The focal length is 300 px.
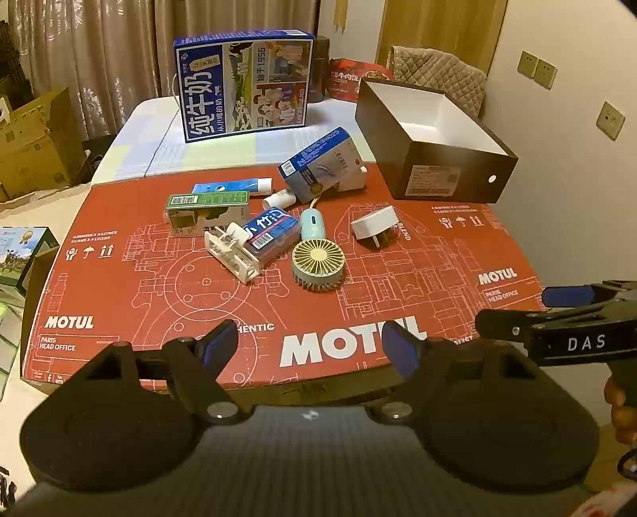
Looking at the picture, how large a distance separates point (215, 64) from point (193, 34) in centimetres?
115.1

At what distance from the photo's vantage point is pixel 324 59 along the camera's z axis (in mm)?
688

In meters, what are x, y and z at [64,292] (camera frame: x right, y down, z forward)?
(-0.350, 0.056, 0.312)

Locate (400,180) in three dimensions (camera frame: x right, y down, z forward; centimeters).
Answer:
(15.0, -12.0, 46.9)

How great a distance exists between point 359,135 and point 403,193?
0.24 meters

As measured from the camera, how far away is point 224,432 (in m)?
0.05

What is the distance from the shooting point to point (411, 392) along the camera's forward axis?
67 mm

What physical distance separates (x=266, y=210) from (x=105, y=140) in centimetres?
167.8

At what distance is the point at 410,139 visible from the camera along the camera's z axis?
413 millimetres

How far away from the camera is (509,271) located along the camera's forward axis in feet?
1.34

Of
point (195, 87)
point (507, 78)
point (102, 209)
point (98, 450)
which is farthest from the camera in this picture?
point (507, 78)

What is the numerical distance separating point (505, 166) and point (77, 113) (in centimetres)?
209.3

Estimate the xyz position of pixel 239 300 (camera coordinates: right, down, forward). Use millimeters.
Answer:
(-85, 56, 344)

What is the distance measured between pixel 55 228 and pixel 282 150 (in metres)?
0.83

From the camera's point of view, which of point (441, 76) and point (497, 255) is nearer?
point (497, 255)

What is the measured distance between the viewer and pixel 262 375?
286 millimetres

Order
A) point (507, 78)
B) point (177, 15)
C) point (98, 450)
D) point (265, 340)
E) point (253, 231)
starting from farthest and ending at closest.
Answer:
point (177, 15) > point (507, 78) > point (253, 231) > point (265, 340) > point (98, 450)

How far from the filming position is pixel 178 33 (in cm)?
113.3

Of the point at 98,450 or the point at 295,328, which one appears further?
the point at 295,328

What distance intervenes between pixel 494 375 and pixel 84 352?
15.27 inches

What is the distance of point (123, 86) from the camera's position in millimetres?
1271

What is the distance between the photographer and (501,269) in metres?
0.41
